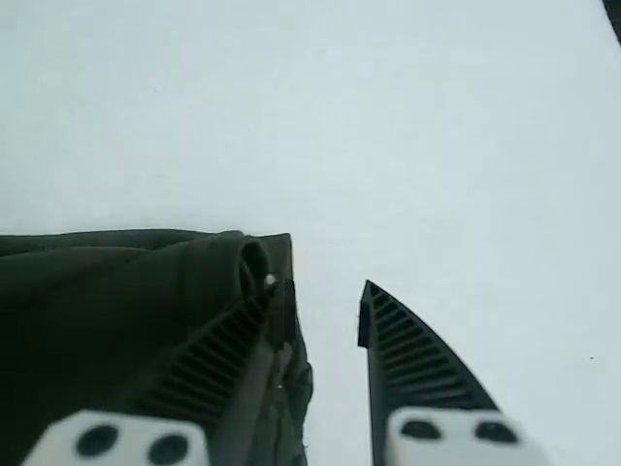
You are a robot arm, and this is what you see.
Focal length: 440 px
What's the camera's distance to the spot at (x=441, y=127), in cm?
20.5 centimetres

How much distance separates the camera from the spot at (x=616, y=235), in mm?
213 millimetres

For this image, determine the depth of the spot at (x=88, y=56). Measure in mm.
180 millimetres

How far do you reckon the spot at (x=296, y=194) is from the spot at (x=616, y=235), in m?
0.157 metres

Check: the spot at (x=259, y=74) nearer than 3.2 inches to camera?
nope

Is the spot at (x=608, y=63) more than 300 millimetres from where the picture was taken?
nope

